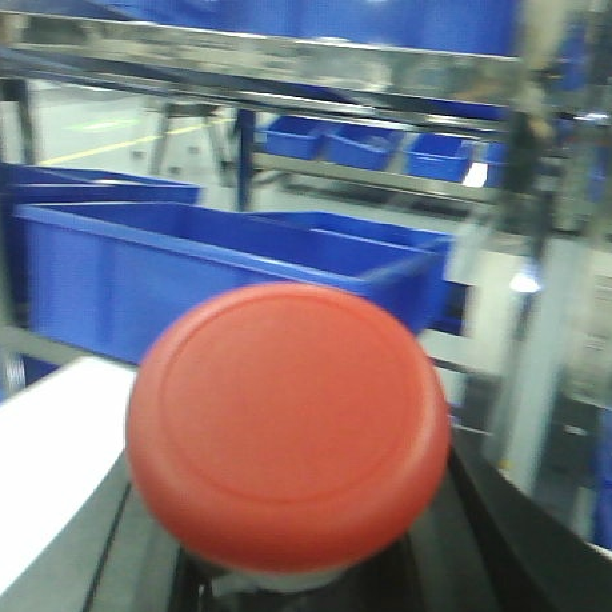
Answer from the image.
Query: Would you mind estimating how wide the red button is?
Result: The red button measures 0.038 metres across.
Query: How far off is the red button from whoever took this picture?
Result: The range from the camera to the red button is 0.076 metres.
